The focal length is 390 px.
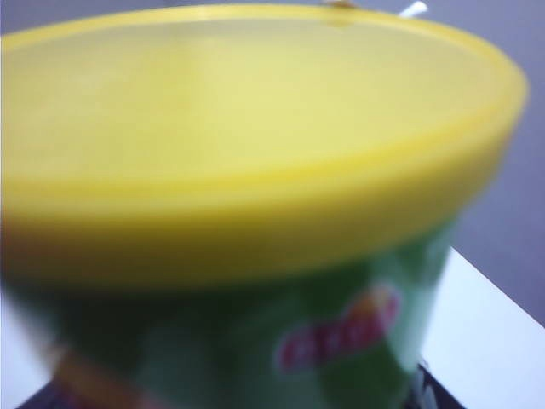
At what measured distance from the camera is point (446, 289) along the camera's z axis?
0.301 metres

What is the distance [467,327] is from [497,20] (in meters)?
0.495

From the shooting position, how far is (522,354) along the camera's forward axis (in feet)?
0.823

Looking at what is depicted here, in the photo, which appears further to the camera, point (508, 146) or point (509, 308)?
point (508, 146)

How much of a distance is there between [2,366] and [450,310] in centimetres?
30.6

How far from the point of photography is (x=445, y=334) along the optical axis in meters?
0.266

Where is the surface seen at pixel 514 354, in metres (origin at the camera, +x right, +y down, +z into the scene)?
(0.154, 0.097, 0.251)

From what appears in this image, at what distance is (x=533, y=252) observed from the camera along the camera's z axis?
2.057 ft

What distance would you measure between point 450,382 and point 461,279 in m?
0.095

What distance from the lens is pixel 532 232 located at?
61.8 cm

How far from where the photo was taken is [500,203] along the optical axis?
0.658m

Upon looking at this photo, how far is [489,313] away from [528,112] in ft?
1.366

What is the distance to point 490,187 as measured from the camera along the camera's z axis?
2.155 ft

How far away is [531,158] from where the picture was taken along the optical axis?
0.583 m

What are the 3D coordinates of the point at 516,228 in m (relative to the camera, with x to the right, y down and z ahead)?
(0.395, 0.042, 0.643)

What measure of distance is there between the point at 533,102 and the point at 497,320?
419 mm

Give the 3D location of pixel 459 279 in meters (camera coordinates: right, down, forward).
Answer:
(0.144, 0.061, 0.308)

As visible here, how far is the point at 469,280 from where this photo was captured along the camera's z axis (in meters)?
0.307

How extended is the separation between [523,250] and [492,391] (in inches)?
19.61

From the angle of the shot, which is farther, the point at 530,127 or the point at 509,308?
the point at 530,127
